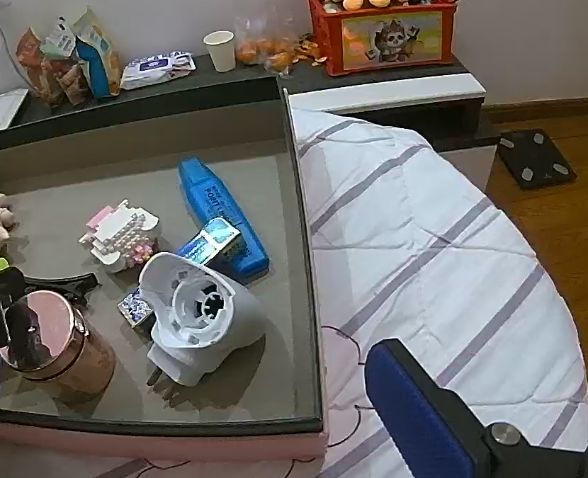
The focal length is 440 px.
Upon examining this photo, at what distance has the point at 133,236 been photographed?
0.250m

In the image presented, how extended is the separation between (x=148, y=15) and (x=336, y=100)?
54.3 centimetres

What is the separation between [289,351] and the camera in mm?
228

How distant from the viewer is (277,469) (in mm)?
189

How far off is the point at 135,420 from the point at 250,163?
198mm

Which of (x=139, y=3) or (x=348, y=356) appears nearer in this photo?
(x=348, y=356)

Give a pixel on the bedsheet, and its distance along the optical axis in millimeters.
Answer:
(435,244), 264 millimeters

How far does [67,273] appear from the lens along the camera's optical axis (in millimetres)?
267

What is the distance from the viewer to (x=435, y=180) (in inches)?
11.69

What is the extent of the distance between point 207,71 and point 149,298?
95.4 centimetres

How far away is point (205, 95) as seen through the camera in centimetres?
30.2

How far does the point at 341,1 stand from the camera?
0.923 metres

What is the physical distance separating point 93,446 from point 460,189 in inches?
10.71

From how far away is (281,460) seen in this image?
7.57 inches

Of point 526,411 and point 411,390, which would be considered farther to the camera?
point 526,411

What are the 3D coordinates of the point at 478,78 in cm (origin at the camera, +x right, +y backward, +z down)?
(63.9, -129.4, -50.2)

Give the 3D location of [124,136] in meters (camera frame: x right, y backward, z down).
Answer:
(-0.130, -0.315, -0.081)

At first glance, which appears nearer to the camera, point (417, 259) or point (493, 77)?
point (417, 259)
